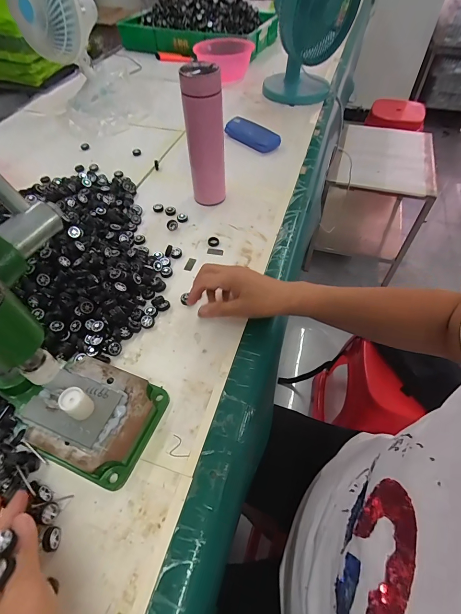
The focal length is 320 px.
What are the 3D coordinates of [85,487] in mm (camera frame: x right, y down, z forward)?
(-155, 192, 339)

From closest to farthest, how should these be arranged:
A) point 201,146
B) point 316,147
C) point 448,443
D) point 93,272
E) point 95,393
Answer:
1. point 448,443
2. point 95,393
3. point 93,272
4. point 201,146
5. point 316,147

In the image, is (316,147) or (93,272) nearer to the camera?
(93,272)

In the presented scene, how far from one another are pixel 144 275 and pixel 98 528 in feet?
1.045

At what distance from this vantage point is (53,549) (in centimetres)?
30.3

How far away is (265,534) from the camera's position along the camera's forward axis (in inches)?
30.54

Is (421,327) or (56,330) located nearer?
(421,327)

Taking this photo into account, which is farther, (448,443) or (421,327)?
(421,327)

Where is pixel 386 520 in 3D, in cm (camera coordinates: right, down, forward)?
(11.4, 15.6, 23.3)

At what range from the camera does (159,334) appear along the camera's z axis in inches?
17.89

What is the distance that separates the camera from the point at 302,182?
0.679 metres

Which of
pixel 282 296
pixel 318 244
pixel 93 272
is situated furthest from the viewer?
pixel 318 244

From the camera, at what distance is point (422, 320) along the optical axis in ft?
1.246

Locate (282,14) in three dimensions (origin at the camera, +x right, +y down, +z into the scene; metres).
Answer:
(0.132, -0.737, 0.803)

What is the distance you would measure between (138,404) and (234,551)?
2.040ft

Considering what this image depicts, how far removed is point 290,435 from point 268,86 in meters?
0.956

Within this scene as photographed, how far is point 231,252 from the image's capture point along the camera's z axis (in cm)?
55.0

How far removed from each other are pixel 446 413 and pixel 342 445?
1.078 feet

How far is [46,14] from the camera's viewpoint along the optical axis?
0.737 meters

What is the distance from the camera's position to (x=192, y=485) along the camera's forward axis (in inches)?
13.38

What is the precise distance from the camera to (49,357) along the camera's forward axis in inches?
10.72

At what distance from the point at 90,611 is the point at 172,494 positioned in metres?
0.109

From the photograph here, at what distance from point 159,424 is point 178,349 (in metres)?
0.102
